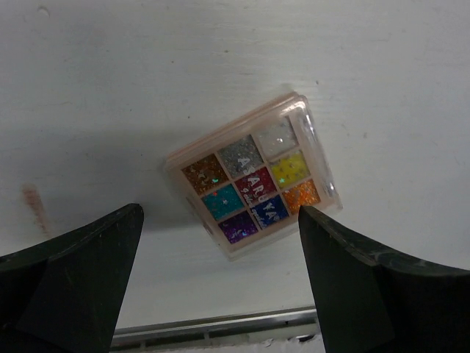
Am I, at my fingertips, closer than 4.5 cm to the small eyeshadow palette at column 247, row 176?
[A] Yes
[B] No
[A]
